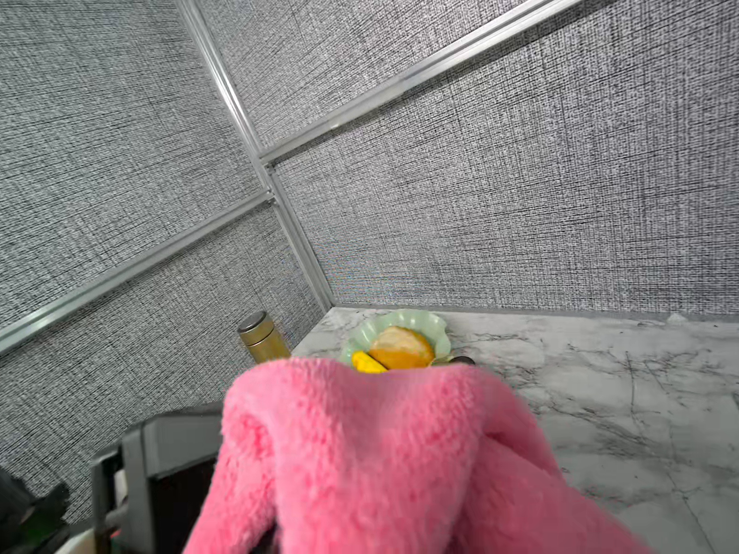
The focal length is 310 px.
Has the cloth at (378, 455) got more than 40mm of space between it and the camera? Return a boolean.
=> True
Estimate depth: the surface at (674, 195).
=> 447mm
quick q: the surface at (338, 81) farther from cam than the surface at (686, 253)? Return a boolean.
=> True
